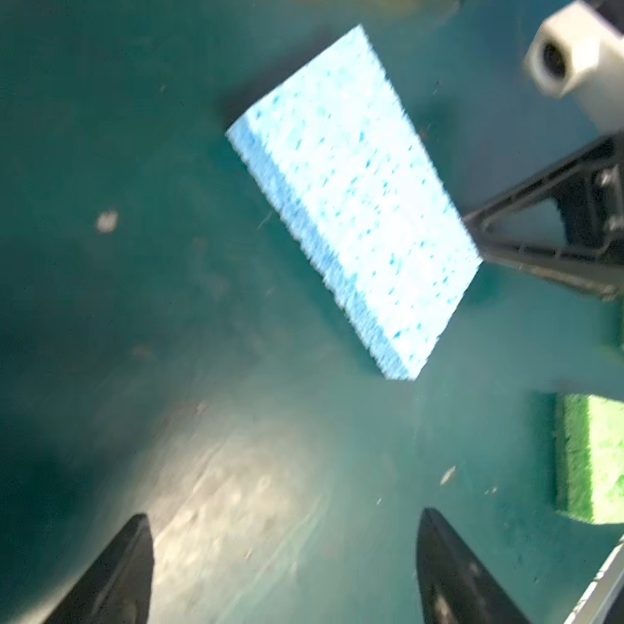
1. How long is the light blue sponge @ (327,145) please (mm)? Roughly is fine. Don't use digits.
One hundred seventeen millimetres
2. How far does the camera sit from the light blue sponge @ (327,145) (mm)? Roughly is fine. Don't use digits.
One hundred fifty-nine millimetres
